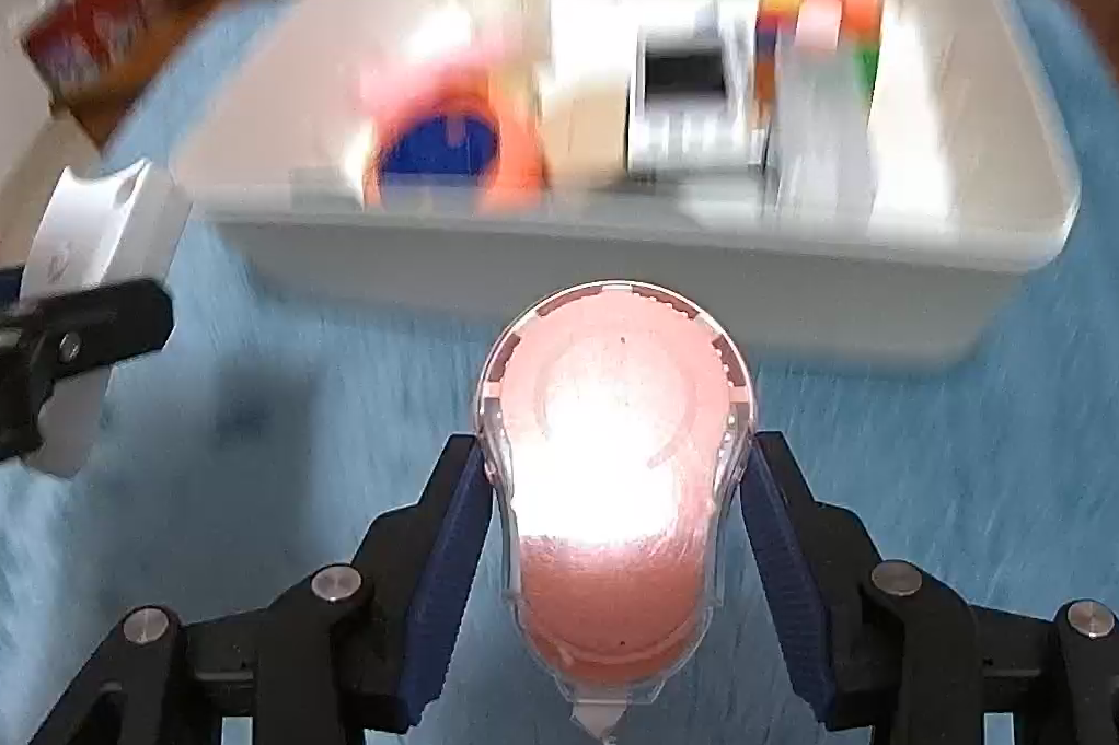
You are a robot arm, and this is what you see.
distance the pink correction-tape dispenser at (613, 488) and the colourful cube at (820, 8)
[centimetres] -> 23.6
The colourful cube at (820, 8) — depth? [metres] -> 0.263
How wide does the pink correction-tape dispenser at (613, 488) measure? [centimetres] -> 3.6
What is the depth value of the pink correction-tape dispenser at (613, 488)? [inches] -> 3.9
